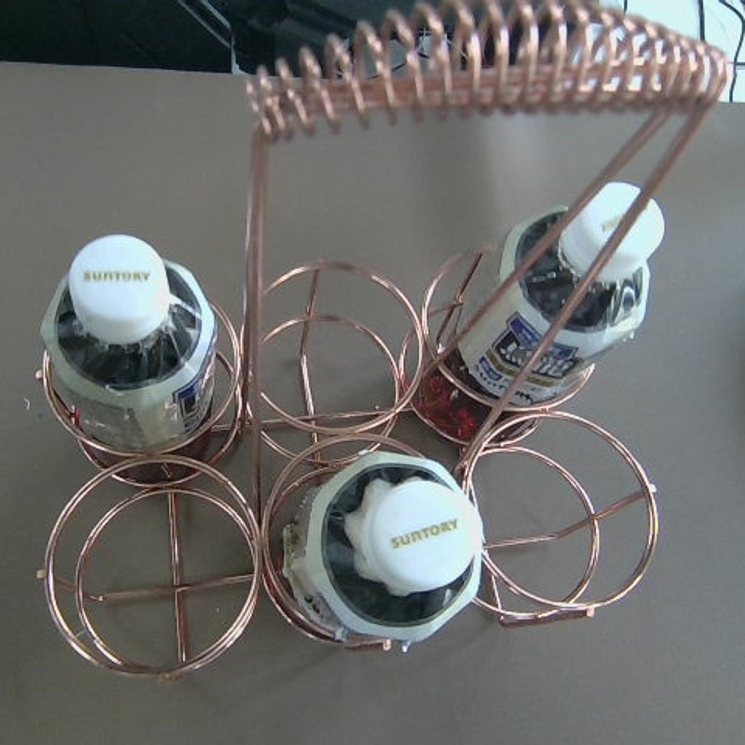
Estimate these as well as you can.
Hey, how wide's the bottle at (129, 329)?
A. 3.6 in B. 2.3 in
B. 2.3 in
